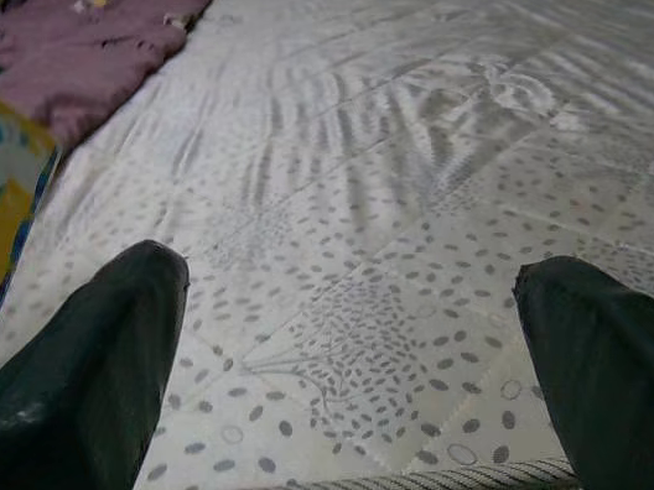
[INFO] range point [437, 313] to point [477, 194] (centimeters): 13.4
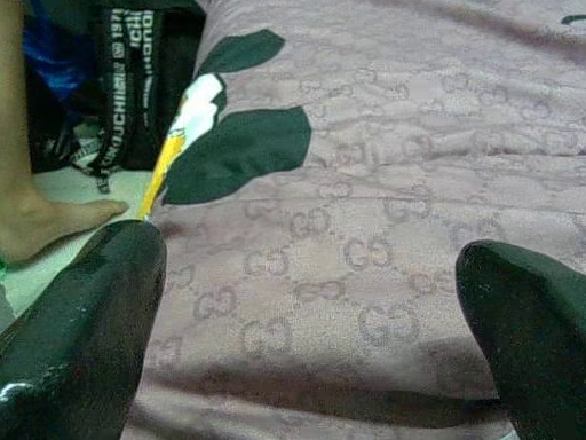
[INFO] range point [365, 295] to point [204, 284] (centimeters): 5.5
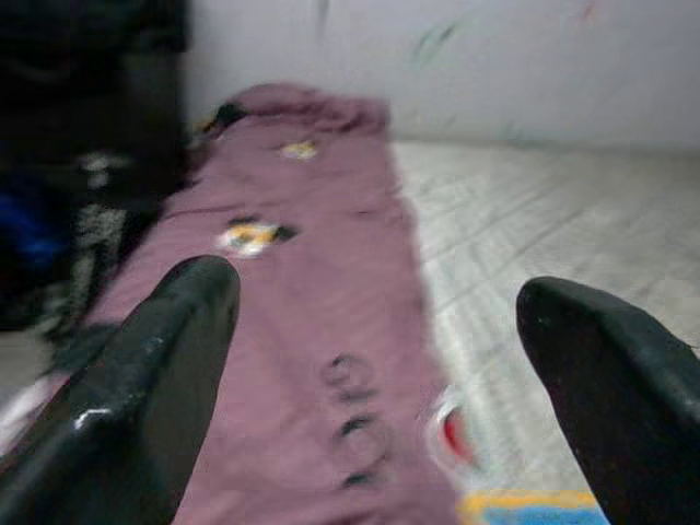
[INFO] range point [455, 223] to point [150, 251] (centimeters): 55.0
